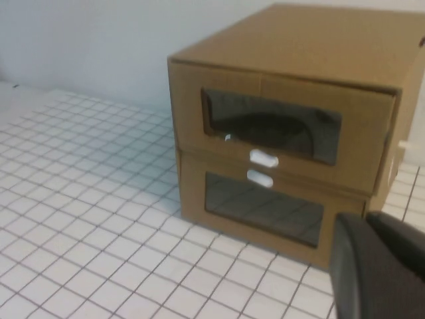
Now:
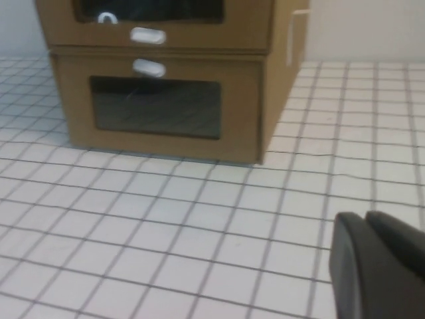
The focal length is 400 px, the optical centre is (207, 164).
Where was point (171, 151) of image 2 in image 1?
[268, 243]
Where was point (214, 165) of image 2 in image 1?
[307, 268]
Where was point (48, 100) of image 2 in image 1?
[162, 161]
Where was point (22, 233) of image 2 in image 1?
[141, 301]
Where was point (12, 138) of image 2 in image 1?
[133, 198]
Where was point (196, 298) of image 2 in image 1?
out of view
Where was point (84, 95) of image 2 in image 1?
[202, 184]
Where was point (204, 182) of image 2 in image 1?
[298, 285]
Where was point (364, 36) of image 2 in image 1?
out of view
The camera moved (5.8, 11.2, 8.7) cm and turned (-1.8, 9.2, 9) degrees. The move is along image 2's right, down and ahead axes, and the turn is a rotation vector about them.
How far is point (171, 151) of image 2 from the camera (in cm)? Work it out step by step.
Match in image 1: (268, 243)
Lens distortion: small
With the camera's turn undone = (268, 243) rotated by (1.8, -9.2, -9) degrees = (214, 224)
Parallax in y = 224 - 151 = 73 px
Pixels from centre = 224 - 164 = 60 px
Depth = (focal length · move down - pixels from centre · move ahead) / parallax = (400 · 11.2 - 60 · 8.7) / 73 = (4480 - 522) / 73 = 3958 / 73 = 54.2 cm
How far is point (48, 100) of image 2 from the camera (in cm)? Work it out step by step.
Match in image 1: (162, 161)
Lens distortion: small
With the camera's turn undone = (162, 161) rotated by (1.8, -9.2, -9) degrees = (94, 161)
Parallax in y = 161 - 100 = 61 px
Pixels from centre = 161 - 164 = -3 px
Depth = (focal length · move down - pixels from centre · move ahead) / parallax = (400 · 11.2 - (-3) · 8.7) / 61 = (4480 - (-26.1)) / 61 = 4506.1 / 61 = 73.9 cm
